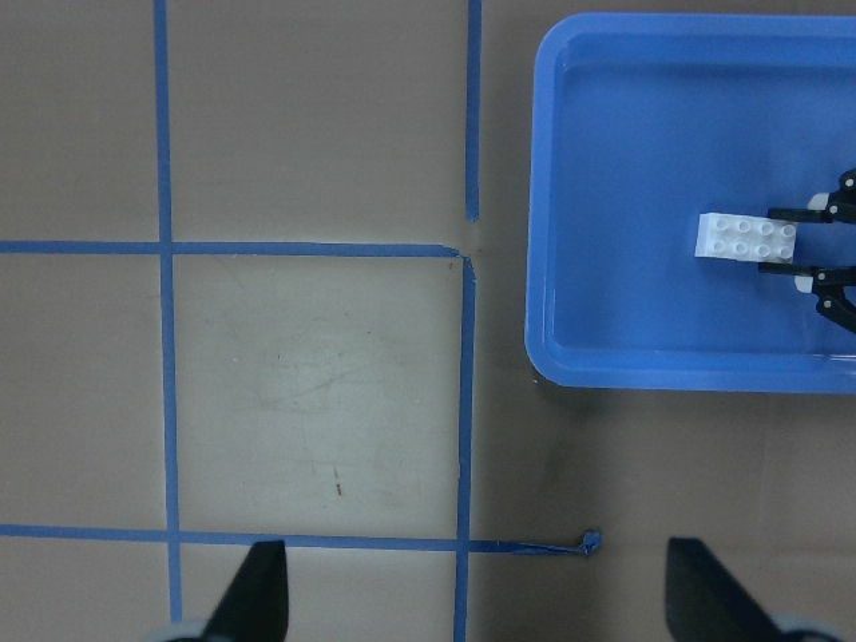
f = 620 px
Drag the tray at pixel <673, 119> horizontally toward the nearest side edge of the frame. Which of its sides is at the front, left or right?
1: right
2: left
1

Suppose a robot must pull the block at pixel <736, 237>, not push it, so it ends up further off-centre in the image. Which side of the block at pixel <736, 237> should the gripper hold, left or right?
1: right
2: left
1

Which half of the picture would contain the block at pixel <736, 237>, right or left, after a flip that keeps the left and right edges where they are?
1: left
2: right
2

